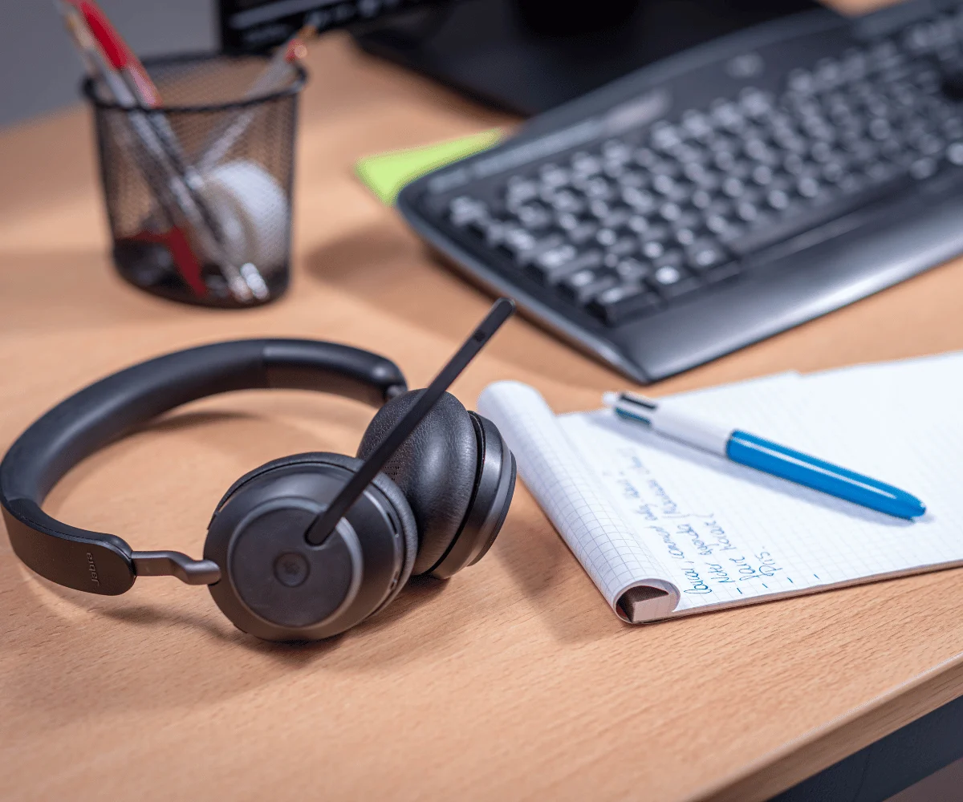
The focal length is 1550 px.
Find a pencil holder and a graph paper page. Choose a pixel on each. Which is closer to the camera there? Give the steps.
Pencil holder: at (202, 179), depth ≈ 67.7 cm
Graph paper page: at (574, 497), depth ≈ 55.9 cm
Depths: 55.9 < 67.7
Closer: graph paper page
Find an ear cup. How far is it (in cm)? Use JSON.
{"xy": [298, 567], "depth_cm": 49.3}
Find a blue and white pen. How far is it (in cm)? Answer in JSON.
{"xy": [764, 456], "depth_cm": 58.7}
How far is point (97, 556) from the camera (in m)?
0.512
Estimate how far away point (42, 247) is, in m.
0.748
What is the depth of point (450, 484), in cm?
50.9
